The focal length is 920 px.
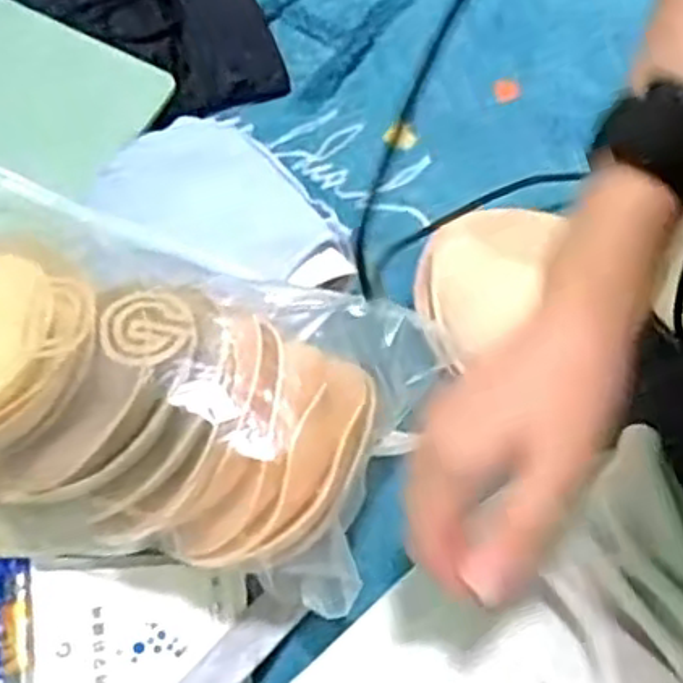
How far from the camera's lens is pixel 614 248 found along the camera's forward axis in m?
0.345

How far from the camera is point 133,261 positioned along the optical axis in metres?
0.542

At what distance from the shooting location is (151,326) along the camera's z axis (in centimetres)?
43.8

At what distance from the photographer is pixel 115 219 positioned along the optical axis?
0.554 metres

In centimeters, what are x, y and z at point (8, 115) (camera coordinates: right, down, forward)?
(-21.6, -14.6, 65.8)

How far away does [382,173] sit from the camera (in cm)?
64.7

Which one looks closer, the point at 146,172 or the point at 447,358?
the point at 447,358

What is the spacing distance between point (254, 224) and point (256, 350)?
0.501 ft

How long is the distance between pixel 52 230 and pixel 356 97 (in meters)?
0.254

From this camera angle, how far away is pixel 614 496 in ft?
1.350

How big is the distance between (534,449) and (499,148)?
35.4 cm

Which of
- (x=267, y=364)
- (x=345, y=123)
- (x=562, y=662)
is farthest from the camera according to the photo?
(x=345, y=123)

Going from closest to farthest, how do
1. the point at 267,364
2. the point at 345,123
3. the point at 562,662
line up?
the point at 562,662 < the point at 267,364 < the point at 345,123

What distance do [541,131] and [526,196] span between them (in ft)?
0.300

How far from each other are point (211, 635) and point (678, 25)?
36.1 centimetres

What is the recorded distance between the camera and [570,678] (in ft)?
1.209

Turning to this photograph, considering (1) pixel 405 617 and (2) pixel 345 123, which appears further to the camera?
(2) pixel 345 123

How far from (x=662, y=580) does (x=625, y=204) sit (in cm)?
16.2

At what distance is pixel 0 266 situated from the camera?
52.2cm

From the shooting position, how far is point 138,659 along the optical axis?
0.467 m

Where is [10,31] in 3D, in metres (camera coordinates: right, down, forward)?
(-0.220, -0.207, 0.680)

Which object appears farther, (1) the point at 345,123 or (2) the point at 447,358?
(1) the point at 345,123

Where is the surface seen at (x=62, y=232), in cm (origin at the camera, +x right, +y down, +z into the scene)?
(-15.2, -5.8, 54.0)
